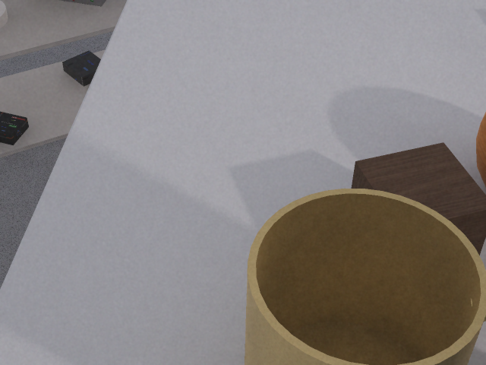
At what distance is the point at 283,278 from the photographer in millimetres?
321

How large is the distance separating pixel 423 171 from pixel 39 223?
0.198 m

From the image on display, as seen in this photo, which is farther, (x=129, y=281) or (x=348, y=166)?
(x=348, y=166)

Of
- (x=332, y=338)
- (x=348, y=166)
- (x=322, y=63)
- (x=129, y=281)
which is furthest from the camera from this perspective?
(x=322, y=63)

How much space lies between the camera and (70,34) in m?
1.576

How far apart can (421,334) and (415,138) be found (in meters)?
0.163

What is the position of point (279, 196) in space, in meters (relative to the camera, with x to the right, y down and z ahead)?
(0.020, 0.008, 0.424)

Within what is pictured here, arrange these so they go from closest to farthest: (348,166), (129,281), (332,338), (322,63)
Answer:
(332,338)
(129,281)
(348,166)
(322,63)

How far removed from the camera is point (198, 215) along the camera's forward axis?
412 mm

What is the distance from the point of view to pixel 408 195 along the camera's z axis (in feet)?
1.168

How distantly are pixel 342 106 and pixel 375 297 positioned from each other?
0.175 meters

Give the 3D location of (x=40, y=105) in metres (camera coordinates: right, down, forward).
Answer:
(-0.469, -0.179, 1.786)

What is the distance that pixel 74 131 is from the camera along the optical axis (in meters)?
0.462

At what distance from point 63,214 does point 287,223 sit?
6.28 inches

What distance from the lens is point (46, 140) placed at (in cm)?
169.6

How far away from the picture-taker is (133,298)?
37.0 centimetres

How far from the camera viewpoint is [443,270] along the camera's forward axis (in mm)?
301

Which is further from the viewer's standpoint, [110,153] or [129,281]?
[110,153]

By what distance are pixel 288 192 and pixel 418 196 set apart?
0.090 meters

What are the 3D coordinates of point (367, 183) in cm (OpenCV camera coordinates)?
(5.9, 0.1, 36.5)

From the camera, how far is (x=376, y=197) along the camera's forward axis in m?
0.302

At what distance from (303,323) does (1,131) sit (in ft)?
4.713

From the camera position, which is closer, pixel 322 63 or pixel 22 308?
pixel 22 308
